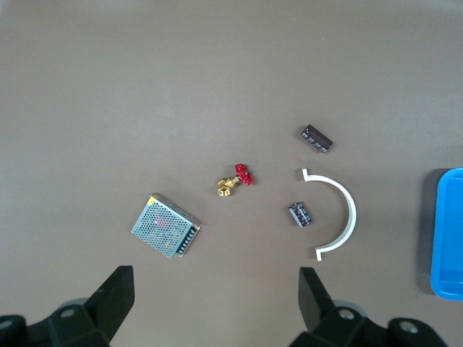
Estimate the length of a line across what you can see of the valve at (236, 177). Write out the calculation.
True span ≈ 7.1 cm
Edges: (218, 186), (248, 172)
Span in the image = √((248 - 218)² + (186 - 172)²) = 33 px
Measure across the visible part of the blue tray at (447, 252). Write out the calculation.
True span ≈ 25.2 cm
Edges: (447, 172), (447, 298)
Span in the image = 298 - 172 = 126 px
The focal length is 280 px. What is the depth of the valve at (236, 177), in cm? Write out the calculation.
Depth = focal length × true span / span in the image = 280 × 7.1 / 33 = 60.2 cm
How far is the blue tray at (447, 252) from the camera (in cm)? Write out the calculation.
Depth = focal length × true span / span in the image = 280 × 25.2 / 126 = 56.0 cm
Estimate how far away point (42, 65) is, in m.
0.65
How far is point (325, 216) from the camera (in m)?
0.60
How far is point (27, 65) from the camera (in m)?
0.65
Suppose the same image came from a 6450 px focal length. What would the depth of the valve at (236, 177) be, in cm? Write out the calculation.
Depth = focal length × true span / span in the image = 6450 × 7.1 / 33 = 1387.7 cm
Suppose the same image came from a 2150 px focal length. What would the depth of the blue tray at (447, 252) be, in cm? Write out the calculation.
Depth = focal length × true span / span in the image = 2150 × 25.2 / 126 = 430.0 cm
